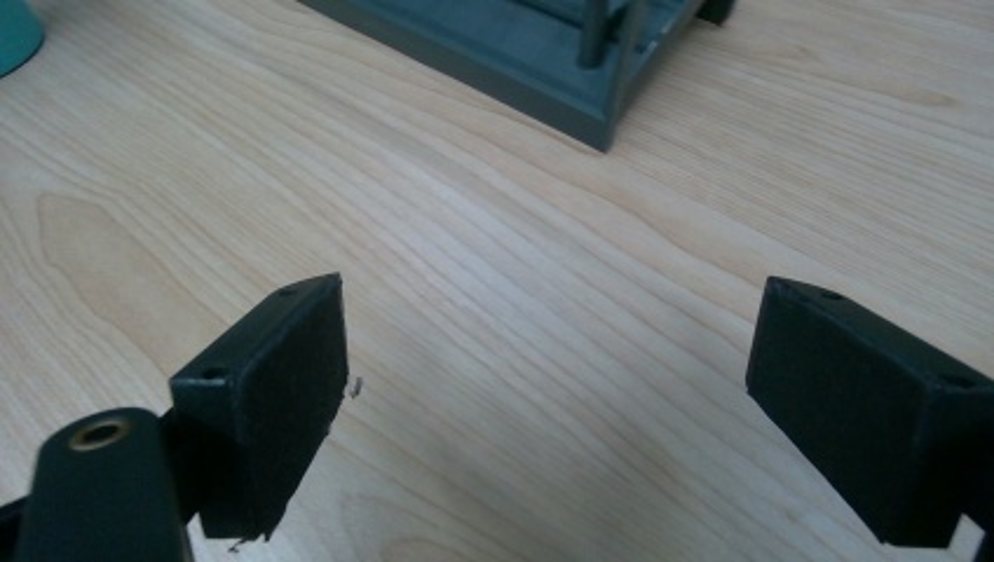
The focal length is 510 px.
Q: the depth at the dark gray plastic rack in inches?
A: Looks like 6.8 inches.
